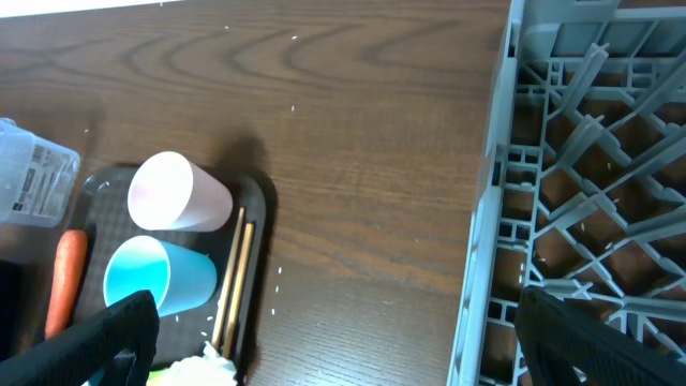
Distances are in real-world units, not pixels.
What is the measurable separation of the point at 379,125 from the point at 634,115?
0.218 metres

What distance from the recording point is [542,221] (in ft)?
0.943

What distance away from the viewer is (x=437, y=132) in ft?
1.148

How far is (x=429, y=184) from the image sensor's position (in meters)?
0.339

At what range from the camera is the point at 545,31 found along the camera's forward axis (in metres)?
0.285

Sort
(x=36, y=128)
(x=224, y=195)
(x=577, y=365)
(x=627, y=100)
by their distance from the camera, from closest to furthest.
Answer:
(x=577, y=365) < (x=627, y=100) < (x=224, y=195) < (x=36, y=128)

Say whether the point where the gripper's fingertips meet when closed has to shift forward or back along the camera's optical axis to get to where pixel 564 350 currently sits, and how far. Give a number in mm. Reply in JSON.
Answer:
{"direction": "back", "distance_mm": 22}

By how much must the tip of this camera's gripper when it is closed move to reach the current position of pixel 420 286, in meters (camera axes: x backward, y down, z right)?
(-0.223, 0.052, 0.074)

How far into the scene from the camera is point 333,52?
416mm

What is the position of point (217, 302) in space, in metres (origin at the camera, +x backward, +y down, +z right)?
(-0.373, 0.120, -0.132)

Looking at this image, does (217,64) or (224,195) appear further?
(217,64)

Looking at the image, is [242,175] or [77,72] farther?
[77,72]

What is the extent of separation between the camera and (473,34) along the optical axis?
1.194 ft

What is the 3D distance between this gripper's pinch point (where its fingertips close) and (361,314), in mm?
248

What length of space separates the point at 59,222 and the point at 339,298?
0.427m

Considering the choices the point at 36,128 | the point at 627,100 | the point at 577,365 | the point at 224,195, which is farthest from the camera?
the point at 36,128

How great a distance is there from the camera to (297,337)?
1.119 feet

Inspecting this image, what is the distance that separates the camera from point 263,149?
0.412 meters

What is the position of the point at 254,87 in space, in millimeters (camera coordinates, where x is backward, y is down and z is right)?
(-440, -132, -108)

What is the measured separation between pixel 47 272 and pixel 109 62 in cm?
32.8

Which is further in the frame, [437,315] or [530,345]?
[437,315]

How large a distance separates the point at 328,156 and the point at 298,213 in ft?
0.233

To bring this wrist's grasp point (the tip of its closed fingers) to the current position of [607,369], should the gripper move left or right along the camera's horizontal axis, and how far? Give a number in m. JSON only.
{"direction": "right", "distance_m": 0.049}

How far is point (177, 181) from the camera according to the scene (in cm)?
34.0

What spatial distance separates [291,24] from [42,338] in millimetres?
514

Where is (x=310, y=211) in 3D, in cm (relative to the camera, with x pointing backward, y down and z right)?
(-37.2, 2.2, -3.1)

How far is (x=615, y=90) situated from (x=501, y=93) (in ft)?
0.427
